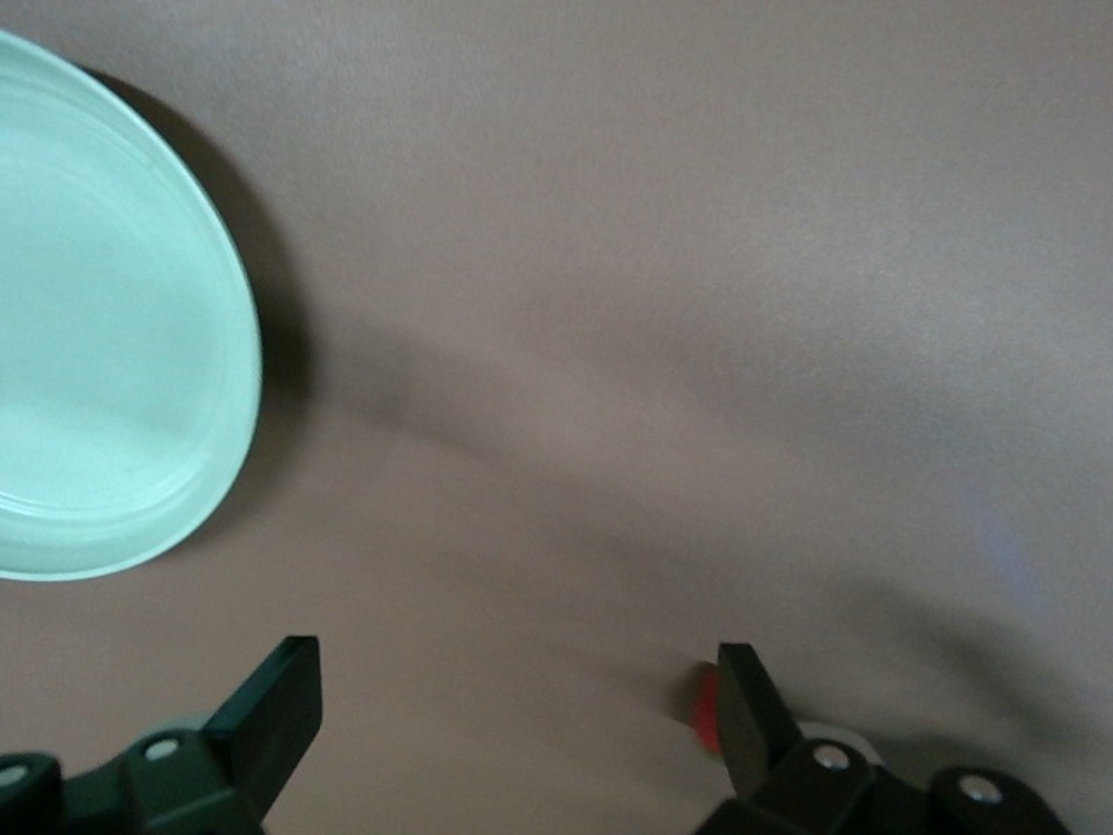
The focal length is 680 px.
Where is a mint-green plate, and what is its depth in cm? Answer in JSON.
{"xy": [129, 329], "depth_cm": 25.5}
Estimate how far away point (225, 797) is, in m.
0.086
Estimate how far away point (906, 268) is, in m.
0.250
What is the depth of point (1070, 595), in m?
0.293
